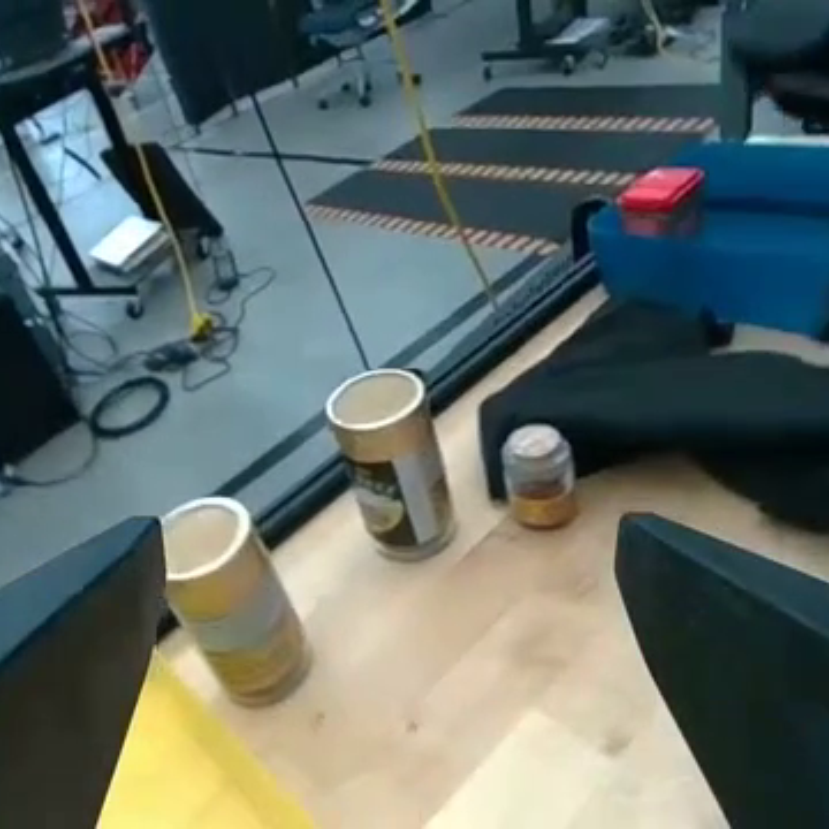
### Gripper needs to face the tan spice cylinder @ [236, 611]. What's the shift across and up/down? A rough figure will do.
left 0.05m and down 0.17m

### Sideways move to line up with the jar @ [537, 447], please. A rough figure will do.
right 0.12m

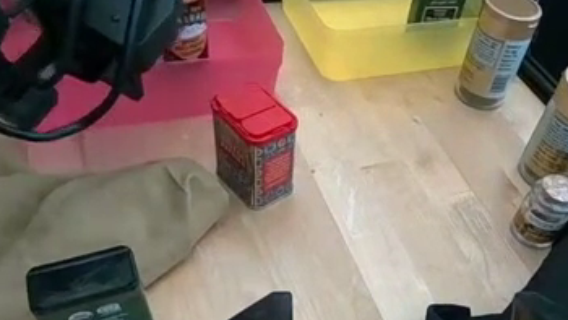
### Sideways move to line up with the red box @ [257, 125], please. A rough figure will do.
left 0.08m

